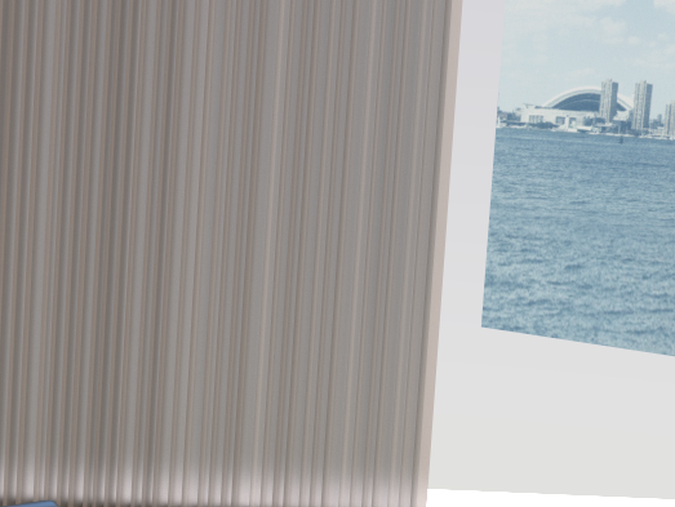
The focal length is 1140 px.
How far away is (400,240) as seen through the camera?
2662 millimetres

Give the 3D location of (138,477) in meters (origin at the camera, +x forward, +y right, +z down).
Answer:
(2.71, -0.46, 0.52)

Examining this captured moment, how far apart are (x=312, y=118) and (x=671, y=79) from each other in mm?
30080

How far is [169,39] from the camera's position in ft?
8.45

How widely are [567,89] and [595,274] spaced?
211 inches

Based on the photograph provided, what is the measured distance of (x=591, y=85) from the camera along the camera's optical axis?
32.0m

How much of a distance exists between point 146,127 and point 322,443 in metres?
0.84

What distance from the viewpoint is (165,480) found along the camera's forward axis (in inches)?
107

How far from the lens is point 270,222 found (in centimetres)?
263

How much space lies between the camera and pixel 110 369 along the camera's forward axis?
8.83 ft

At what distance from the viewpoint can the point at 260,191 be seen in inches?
104

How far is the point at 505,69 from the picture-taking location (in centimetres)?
3323

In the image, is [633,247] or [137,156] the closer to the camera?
[137,156]

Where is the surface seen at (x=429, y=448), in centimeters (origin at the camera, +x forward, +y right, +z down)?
(274, 22, 46)

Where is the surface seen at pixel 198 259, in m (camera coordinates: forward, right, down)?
(2.64, -0.32, 0.01)

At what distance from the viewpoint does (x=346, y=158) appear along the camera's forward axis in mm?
2612

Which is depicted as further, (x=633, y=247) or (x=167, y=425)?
(x=633, y=247)

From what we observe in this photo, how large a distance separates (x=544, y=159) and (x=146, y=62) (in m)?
31.0

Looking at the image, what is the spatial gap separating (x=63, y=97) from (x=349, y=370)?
0.89m

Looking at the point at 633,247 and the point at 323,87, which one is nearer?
the point at 323,87

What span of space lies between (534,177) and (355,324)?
31.0 metres
